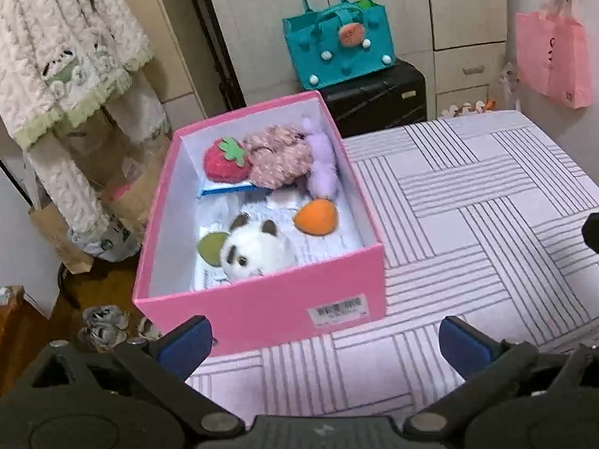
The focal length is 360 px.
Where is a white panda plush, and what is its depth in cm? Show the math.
Pixel: (253, 251)
Edges: (220, 251), (285, 236)
Span in the image = sqrt((285 - 220)^2 + (251 - 236)^2) = 67 px
Physical span ≈ 6.6 cm
Distance from the camera = focal length * physical span / span in the image = 360 * 6.6 / 67 = 35.5 cm
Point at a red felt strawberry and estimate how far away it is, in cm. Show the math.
Pixel: (223, 163)
Edges: (203, 168), (247, 155)
Span in the image = sqrt((247 - 203)^2 + (168 - 155)^2) = 46 px
Physical span ≈ 5.7 cm
Distance from the camera = focal length * physical span / span in the image = 360 * 5.7 / 46 = 44.6 cm
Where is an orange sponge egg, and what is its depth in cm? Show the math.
Pixel: (315, 218)
Edges: (293, 217), (338, 217)
Span in the image = 338 - 293 = 45 px
Physical span ≈ 5.4 cm
Distance from the camera = focal length * physical span / span in the image = 360 * 5.4 / 45 = 43.2 cm
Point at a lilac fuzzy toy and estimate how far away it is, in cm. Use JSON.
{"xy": [322, 159], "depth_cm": 41.9}
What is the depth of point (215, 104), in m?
1.311
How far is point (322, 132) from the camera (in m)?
0.426
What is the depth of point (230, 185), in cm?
43.6
